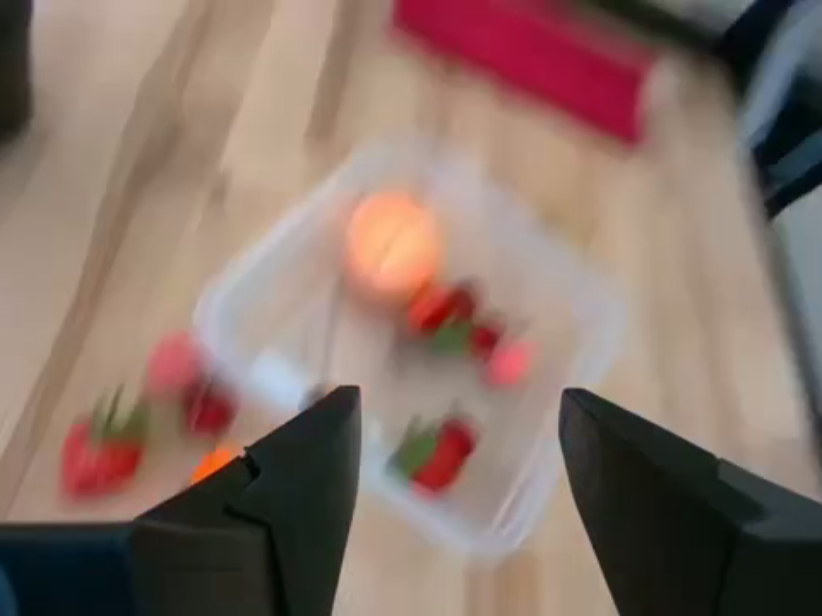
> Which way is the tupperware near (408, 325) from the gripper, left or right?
Left.
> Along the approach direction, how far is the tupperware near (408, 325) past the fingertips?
0.233 m.
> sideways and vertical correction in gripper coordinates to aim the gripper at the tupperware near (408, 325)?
Left by 0.014 m, down by 0.073 m.
